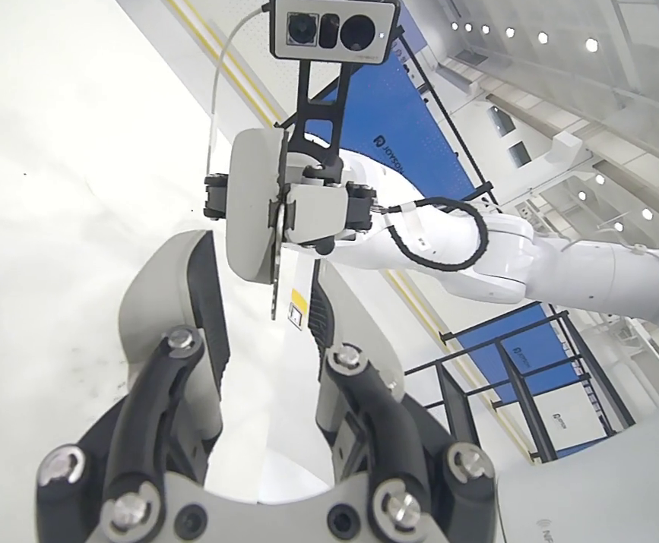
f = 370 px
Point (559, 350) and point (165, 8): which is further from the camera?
Point (559, 350)
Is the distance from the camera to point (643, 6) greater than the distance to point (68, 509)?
Yes
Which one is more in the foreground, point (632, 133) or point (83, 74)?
Point (83, 74)
